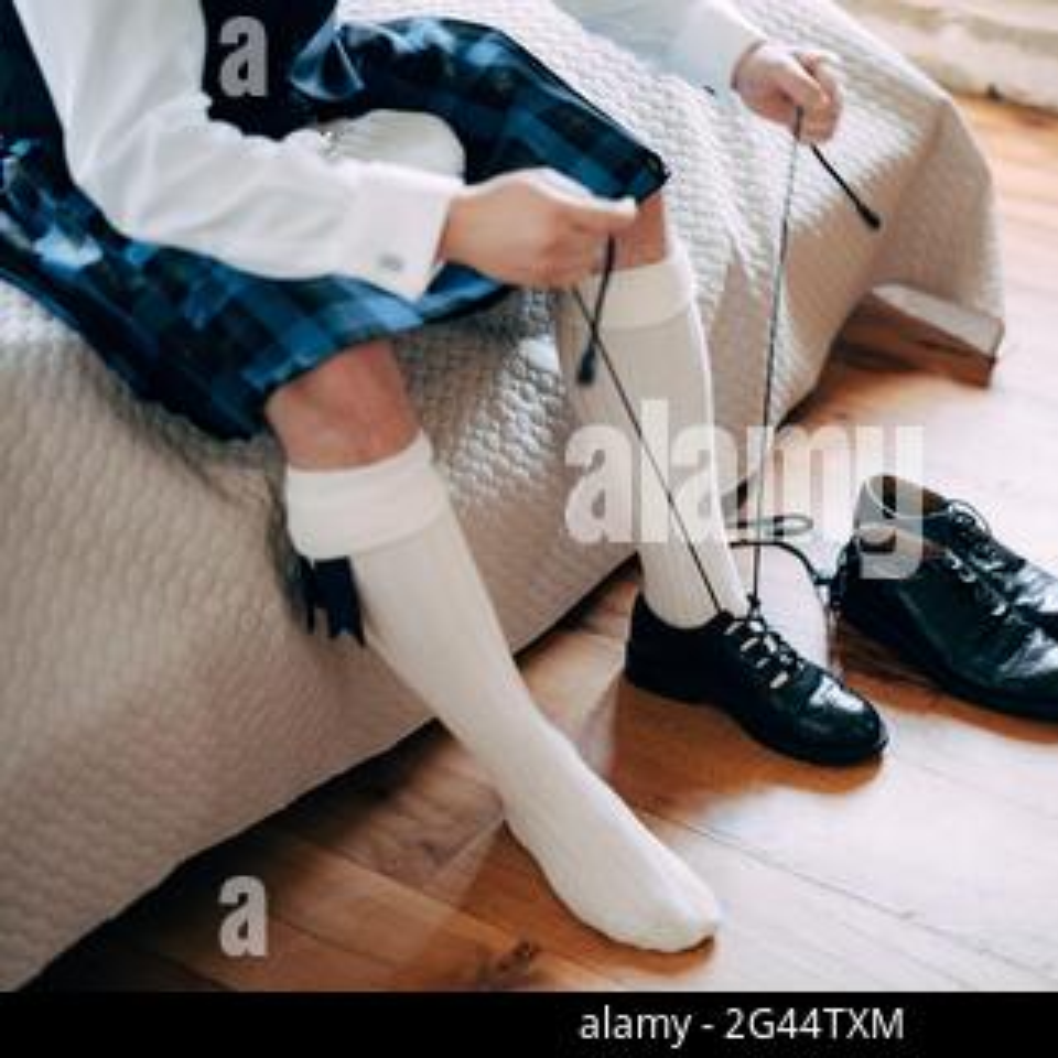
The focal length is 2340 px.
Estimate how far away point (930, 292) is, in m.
3.029
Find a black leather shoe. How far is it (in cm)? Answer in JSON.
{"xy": [957, 629], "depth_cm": 239.4}
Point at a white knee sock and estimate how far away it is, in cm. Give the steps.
Location: (490, 695)
Edges: (305, 471), (669, 947)
Apparent size = √((669 - 305)² + (947 - 471)²) = 599 px
Actual size ≈ 52.1 cm
Distance = focal length × actual size / apparent size = 2340 × 52.1 / 599 = 203.5 cm
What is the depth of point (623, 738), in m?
2.323
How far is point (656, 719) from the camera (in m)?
2.349
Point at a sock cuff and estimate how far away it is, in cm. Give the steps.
Location: (365, 504)
Edges: (289, 527), (441, 481)
Apparent size = √((441 - 289)² + (527 - 481)²) = 159 px
Actual size ≈ 13.2 cm
Distance = focal length × actual size / apparent size = 2340 × 13.2 / 159 = 194.3 cm
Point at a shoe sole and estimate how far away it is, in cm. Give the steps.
Location: (762, 738)
Edges: (626, 672), (874, 758)
Apparent size = √((874 - 626)² + (758 - 672)²) = 262 px
Actual size ≈ 26.6 cm
Distance = focal length × actual size / apparent size = 2340 × 26.6 / 262 = 237.6 cm
